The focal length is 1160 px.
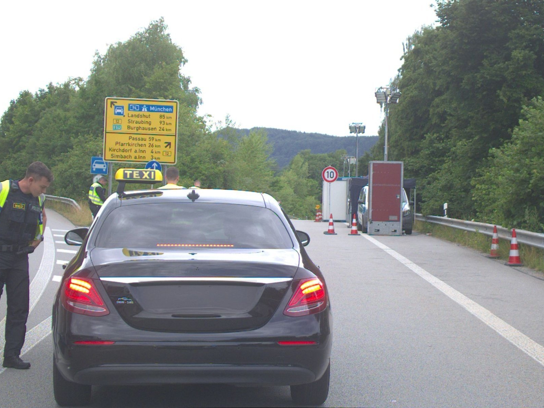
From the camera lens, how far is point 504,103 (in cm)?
4364

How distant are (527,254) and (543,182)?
184cm

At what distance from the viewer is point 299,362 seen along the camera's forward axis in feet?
22.7

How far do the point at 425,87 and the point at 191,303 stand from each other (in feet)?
182

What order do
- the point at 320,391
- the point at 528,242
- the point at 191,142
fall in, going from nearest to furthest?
the point at 320,391
the point at 528,242
the point at 191,142

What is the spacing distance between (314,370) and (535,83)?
3603 cm

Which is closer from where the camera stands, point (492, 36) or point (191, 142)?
point (492, 36)

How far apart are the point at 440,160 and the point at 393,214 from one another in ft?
54.5

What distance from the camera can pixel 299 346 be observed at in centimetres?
691

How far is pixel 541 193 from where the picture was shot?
2642 centimetres

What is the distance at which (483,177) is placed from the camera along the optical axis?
45123 millimetres

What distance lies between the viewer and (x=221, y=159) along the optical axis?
64026 millimetres

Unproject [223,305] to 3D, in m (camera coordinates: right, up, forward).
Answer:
(-0.29, -0.60, 6.95)

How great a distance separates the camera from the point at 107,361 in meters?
6.83

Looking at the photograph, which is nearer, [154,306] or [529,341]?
[154,306]

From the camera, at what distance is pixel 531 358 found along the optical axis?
1058 centimetres

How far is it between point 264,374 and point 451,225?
36033 mm

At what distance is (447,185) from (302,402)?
135ft

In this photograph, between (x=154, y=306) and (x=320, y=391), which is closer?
(x=154, y=306)

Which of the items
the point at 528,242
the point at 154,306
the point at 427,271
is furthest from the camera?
the point at 528,242

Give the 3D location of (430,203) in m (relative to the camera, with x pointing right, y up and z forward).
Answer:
(6.70, 0.01, 49.13)

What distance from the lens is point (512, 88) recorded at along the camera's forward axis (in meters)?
42.3

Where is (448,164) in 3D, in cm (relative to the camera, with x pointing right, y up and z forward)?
(880, 196, 5803)
